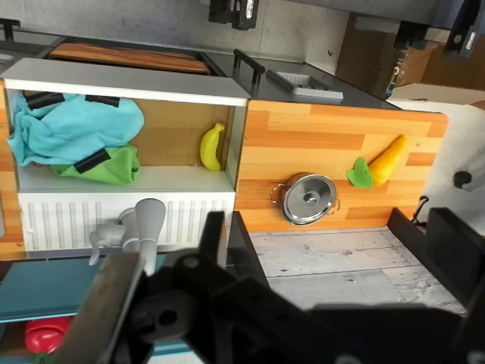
Measured point to point, the pot at [306, 200] and the green leaf at [359, 177] are 0.12 m apart.
The width of the pot at [306, 200] is 0.11 m.
From where the picture was taken, the pot at [306, 200] is about 0.68 m away.
